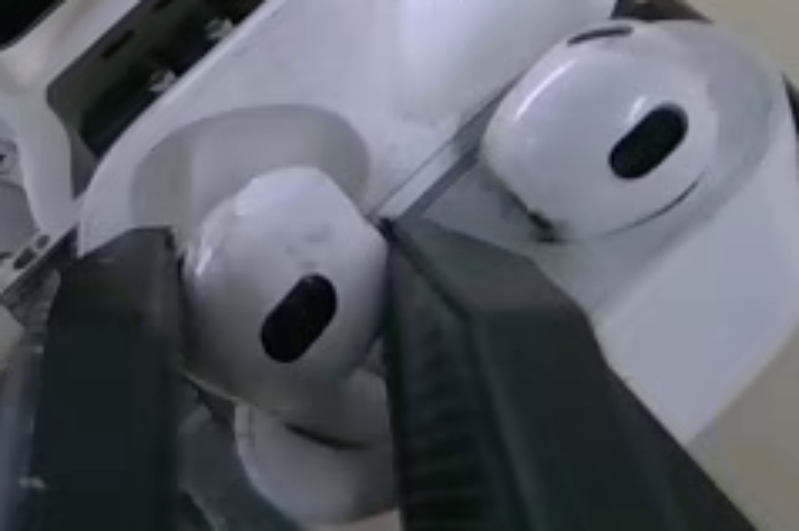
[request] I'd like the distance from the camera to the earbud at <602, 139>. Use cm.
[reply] 10.6 centimeters, roughly.
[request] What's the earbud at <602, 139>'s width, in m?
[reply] 0.018 meters, roughly.
